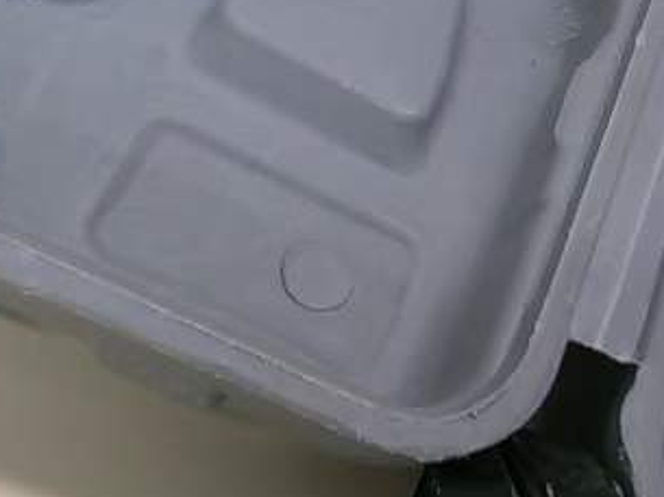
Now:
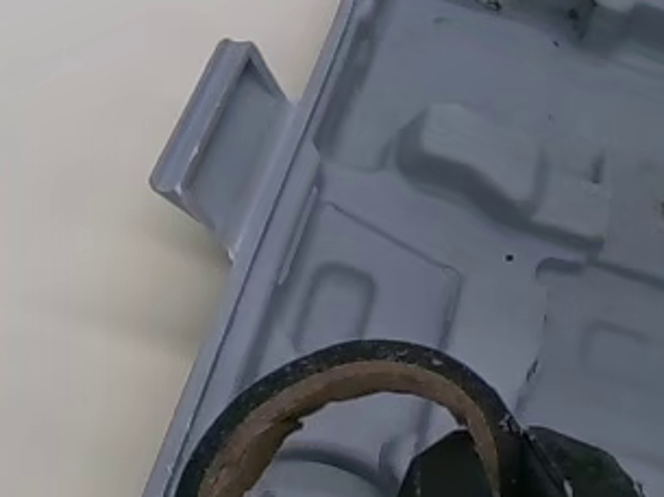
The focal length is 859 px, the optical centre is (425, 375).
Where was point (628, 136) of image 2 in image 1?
out of view
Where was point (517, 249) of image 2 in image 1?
out of view
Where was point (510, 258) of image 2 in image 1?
out of view
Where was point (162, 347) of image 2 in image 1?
out of view
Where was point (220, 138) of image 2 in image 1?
out of view
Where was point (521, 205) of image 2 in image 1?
out of view
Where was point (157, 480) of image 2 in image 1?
out of view
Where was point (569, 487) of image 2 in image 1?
on the gripper
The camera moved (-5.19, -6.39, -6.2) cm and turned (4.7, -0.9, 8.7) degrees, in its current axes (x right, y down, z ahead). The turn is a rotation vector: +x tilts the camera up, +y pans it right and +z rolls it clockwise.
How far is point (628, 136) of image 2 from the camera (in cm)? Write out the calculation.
In image 1: out of view, so can't triangulate
Depth ≈ 21.3 cm
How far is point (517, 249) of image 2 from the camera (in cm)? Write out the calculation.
In image 1: out of view, so can't triangulate
Depth ≈ 19.0 cm
